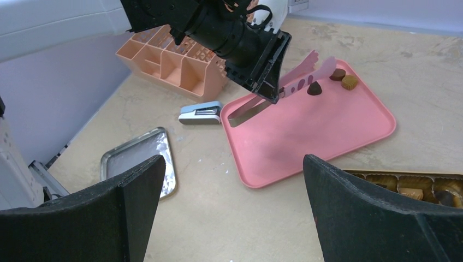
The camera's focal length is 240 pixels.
Suppose the fingertips of the gripper sit at the origin. Along the camera axes, x forward, y right, z up, where is the stapler, in mm?
(399, -78, 63)
